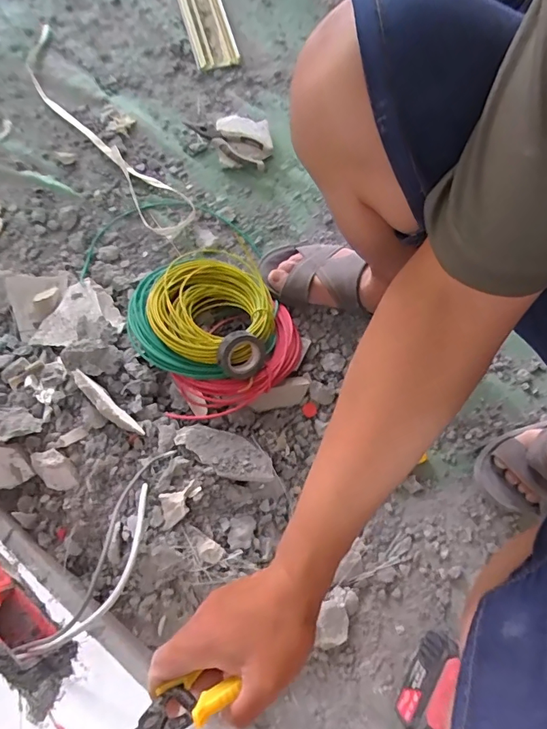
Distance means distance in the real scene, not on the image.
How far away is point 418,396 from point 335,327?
15.89 inches

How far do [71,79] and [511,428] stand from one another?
3.174 ft

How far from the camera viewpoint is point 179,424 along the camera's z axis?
23.37 inches

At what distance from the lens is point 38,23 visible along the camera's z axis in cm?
84.8

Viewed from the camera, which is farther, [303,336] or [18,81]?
[18,81]

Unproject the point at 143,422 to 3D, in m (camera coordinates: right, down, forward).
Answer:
(-0.164, 0.074, 0.575)

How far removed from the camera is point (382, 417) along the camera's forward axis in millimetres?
314

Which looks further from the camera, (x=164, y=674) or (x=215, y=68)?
(x=215, y=68)

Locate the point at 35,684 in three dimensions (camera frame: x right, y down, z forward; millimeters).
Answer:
(-202, 271, 384)

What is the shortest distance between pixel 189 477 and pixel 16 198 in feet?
1.834

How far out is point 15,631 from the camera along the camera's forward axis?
1.532 feet

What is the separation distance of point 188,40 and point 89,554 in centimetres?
91.5

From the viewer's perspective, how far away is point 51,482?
564 millimetres

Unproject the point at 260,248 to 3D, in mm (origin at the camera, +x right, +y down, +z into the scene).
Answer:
(-22, -191, 746)

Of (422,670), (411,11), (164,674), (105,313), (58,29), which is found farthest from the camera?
(58,29)

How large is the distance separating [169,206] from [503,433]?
63.5cm

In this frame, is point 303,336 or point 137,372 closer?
point 137,372

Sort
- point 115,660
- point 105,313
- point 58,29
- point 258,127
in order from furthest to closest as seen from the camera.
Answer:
1. point 58,29
2. point 258,127
3. point 105,313
4. point 115,660

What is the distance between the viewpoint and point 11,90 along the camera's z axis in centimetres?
80.9

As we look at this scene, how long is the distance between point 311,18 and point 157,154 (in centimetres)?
43.1

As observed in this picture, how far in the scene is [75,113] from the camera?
0.816 meters

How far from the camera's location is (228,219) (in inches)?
29.68

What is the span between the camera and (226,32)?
2.921ft
